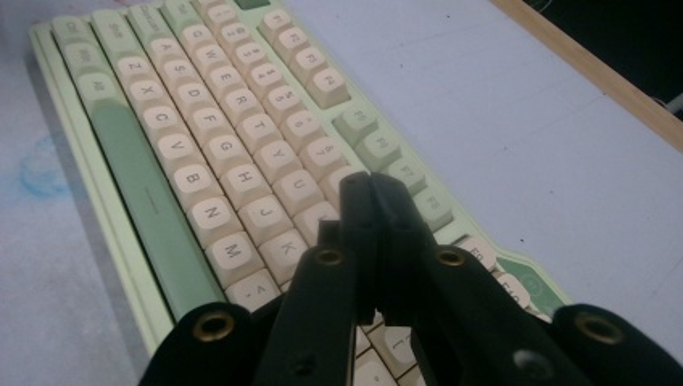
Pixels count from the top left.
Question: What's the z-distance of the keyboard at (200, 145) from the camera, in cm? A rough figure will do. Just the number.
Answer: 16

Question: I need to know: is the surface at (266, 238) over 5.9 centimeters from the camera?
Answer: Yep

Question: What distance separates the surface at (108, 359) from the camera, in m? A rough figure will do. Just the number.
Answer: 0.13

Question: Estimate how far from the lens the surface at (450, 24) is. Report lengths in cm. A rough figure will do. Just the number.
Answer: 32

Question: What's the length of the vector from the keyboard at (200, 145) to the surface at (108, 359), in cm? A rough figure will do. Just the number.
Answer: 9

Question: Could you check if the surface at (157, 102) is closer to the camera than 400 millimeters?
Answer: Yep

